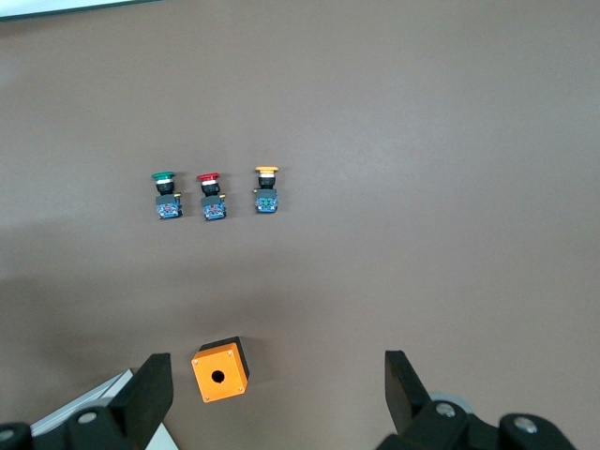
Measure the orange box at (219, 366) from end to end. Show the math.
True span ≈ 9.5 cm
Opposite edges: (213, 342), (228, 396)
Span in pixels = sqrt((228 - 213)^2 + (396 - 342)^2) = 56 px
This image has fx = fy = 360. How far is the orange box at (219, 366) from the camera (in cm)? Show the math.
Depth = focal length * true span / span in pixels = 360 * 9.5 / 56 = 61.1 cm
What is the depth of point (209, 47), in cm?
62.0
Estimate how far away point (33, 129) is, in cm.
63.1
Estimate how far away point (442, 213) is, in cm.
64.2
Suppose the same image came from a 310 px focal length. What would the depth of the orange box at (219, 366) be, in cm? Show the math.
Depth = focal length * true span / span in pixels = 310 * 9.5 / 56 = 52.6 cm
